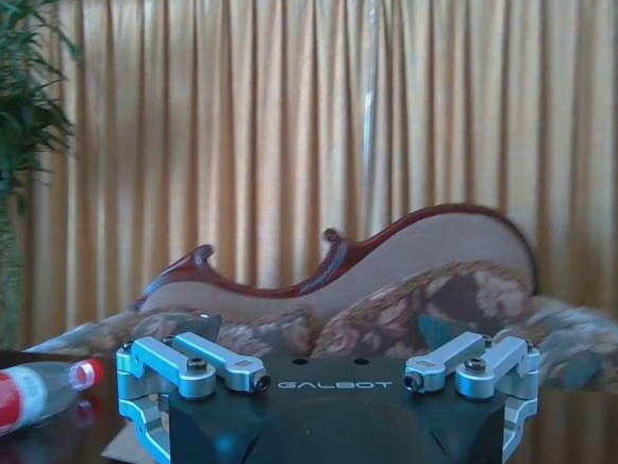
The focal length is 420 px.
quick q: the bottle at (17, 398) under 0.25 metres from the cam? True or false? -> false
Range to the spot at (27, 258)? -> 2.52 metres
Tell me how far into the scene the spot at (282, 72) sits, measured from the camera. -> 2.29 metres
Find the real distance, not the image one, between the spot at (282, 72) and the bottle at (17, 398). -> 2.18 metres
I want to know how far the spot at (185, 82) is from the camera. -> 2.38 metres
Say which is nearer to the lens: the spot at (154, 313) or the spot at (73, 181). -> the spot at (154, 313)
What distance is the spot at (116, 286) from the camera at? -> 2.48 metres
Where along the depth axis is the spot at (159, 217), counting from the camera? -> 2.45 metres
